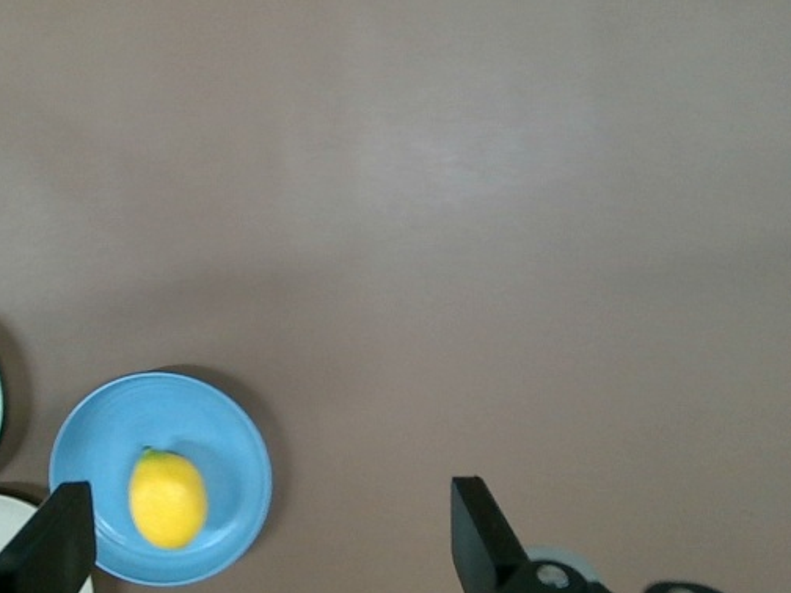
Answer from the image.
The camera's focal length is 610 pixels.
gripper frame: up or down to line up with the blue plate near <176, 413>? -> down
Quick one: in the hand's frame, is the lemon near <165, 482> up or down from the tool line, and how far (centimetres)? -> down: 16.2 cm
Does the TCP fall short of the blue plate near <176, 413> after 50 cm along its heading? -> no
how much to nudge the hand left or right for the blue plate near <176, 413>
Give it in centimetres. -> left: 11.2 cm
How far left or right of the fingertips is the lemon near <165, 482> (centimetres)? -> left: 11.2 cm
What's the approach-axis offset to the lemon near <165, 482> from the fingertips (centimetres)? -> 33.0 cm
